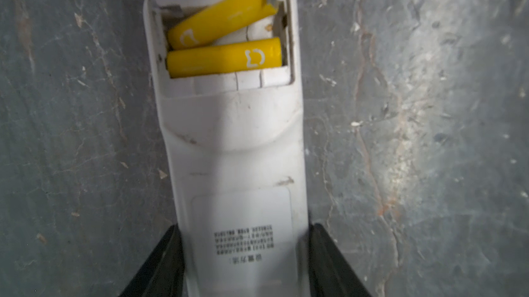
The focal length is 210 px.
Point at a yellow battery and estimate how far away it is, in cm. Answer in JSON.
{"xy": [258, 54], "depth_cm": 7.5}
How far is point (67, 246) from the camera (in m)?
0.142
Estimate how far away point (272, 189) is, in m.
0.083
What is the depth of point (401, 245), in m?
0.094
